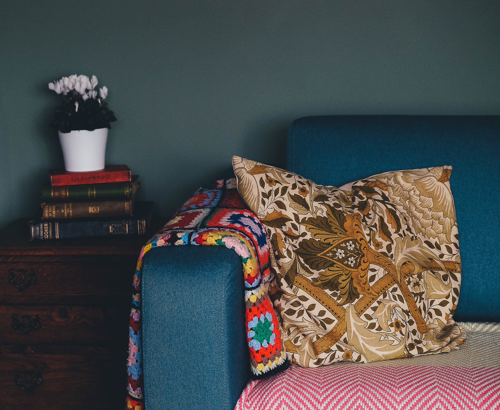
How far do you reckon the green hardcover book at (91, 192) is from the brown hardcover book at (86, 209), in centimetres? ~3.9 cm
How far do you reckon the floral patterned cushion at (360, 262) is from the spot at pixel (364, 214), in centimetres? ~10.4 cm
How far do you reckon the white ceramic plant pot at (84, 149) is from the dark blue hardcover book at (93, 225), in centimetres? ~17.9 cm
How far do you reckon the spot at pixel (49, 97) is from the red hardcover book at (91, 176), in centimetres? ~28.6 cm
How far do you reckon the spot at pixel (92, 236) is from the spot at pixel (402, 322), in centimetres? ~69.0 cm
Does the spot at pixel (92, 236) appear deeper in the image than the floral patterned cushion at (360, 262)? yes
